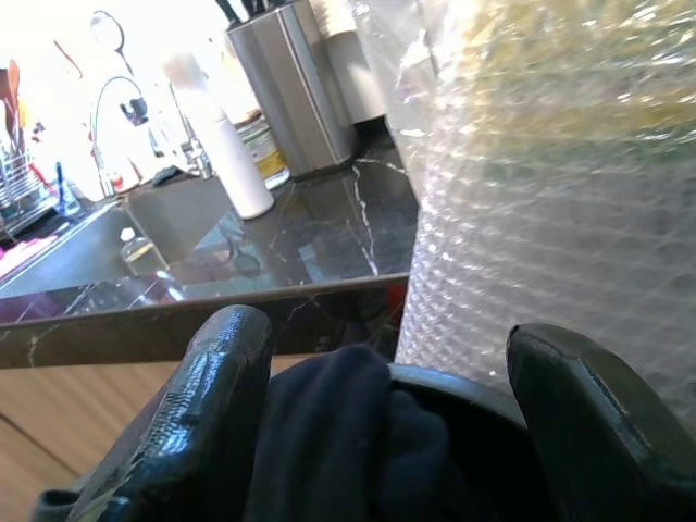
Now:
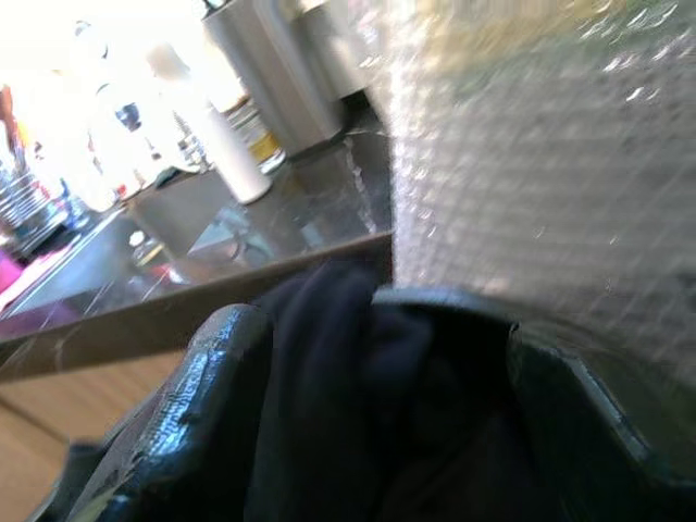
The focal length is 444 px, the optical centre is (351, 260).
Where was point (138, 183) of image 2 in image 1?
[137, 177]
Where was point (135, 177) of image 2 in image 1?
[134, 172]
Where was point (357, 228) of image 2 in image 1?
[360, 266]
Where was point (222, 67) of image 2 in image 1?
[239, 79]
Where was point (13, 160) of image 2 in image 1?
[10, 139]
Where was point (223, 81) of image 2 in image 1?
[238, 93]
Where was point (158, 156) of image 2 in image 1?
[160, 154]
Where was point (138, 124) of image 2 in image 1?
[144, 119]
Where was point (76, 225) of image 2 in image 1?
[67, 212]
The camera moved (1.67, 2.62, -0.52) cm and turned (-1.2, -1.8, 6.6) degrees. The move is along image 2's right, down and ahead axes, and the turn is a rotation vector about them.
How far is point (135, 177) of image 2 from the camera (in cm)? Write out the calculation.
Match in image 1: (134, 172)
Lens distortion: small
Without the rotation = (134, 172) rotated by (1.2, 1.8, -6.6) degrees = (141, 188)
Parallax in y = 188 - 177 = 11 px
Pixels from centre = 188 - 260 = -72 px
Depth = (focal length * move down - pixels from centre * move ahead) / parallax = (444 * 2.62 - (-72) * (-0.52)) / 11 = (1163.28 - 37.44) / 11 = 1125.84 / 11 = 102.3 cm
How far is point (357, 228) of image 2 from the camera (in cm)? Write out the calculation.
Match in image 1: (360, 266)
Lens distortion: small
Without the rotation = (360, 266) rotated by (1.2, 1.8, -6.6) degrees = (374, 255)
Parallax in y = 255 - 228 = 27 px
Pixels from centre = 255 - 260 = -5 px
Depth = (focal length * move down - pixels from centre * move ahead) / parallax = (444 * 2.62 - (-5) * (-0.52)) / 27 = (1163.28 - 2.6) / 27 = 1160.68 / 27 = 43.0 cm
